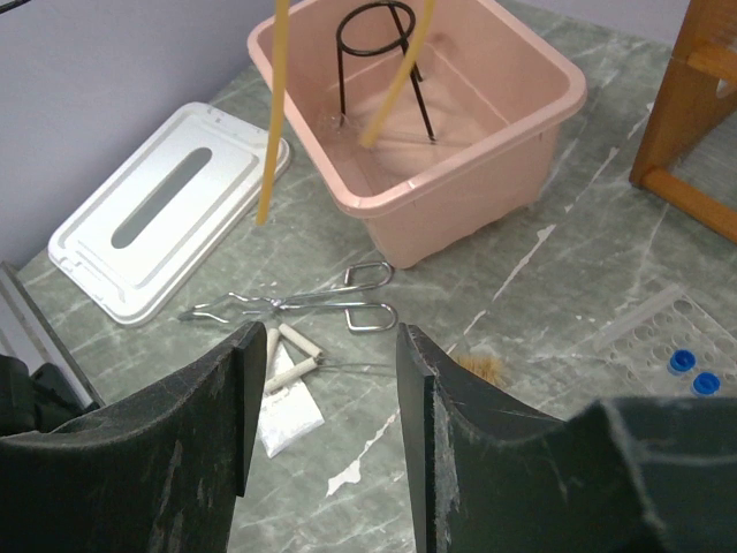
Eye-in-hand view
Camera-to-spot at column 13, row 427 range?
The depth is 386 mm.
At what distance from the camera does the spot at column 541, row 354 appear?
437 mm.
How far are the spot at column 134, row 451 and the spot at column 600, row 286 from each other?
~460 mm
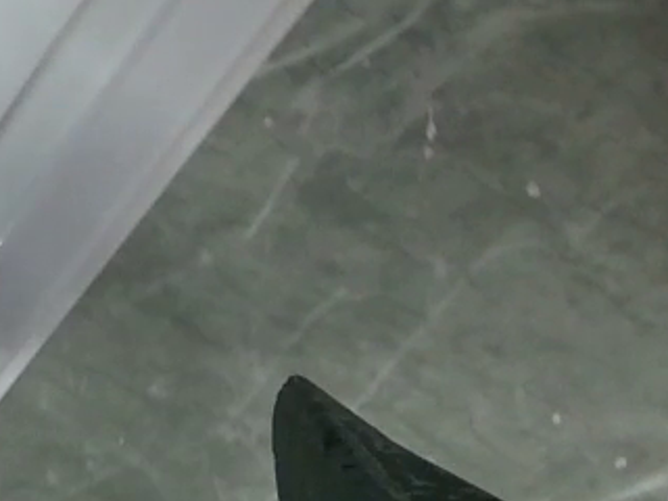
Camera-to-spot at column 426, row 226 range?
The depth is 200 mm.
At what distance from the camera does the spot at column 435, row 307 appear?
209 mm.
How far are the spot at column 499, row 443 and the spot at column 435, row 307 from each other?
~42 mm
